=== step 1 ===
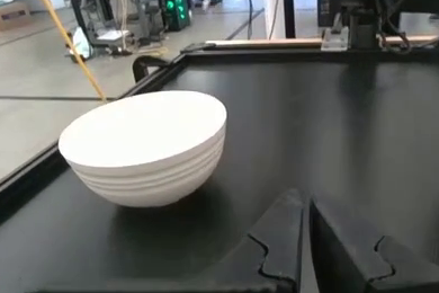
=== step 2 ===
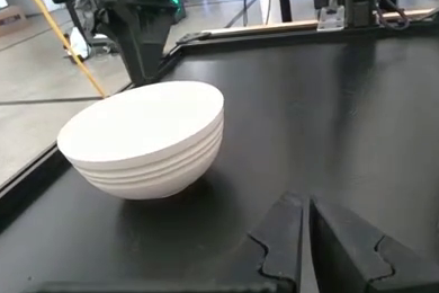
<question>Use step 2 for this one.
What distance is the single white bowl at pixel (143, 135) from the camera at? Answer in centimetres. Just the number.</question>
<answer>39.9</answer>
